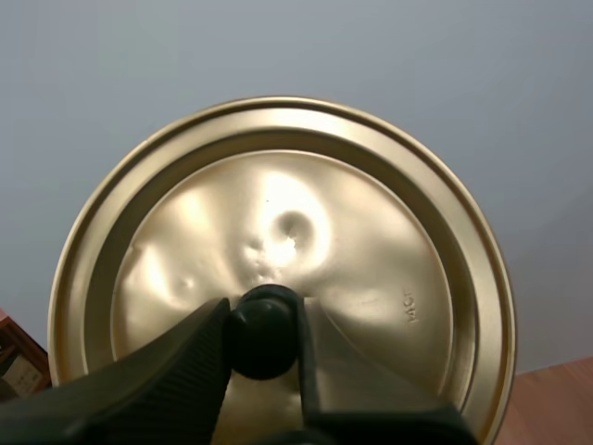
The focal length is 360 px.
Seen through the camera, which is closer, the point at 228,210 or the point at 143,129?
the point at 228,210

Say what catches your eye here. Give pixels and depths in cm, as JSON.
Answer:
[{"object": "lid", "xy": [372, 269], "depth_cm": 14.9}]

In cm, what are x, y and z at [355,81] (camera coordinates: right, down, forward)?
(5.3, -14.4, 36.8)

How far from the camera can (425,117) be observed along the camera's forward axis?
386mm

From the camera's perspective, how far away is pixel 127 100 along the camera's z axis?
0.370 meters

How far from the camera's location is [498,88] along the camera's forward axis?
14.79 inches

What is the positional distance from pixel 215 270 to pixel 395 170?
0.279 feet

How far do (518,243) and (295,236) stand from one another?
0.423m

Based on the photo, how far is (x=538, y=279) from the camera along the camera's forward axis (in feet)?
1.622

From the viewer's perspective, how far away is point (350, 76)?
366 mm

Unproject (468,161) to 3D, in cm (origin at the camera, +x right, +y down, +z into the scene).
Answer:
(18.9, -6.9, 41.1)

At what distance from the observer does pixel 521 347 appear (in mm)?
554

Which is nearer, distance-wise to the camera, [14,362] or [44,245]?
[44,245]

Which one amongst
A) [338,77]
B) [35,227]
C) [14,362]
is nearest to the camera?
[338,77]

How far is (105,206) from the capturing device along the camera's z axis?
150 millimetres

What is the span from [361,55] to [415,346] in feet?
0.999

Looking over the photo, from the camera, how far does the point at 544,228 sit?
0.457m

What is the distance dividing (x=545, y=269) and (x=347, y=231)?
462 mm
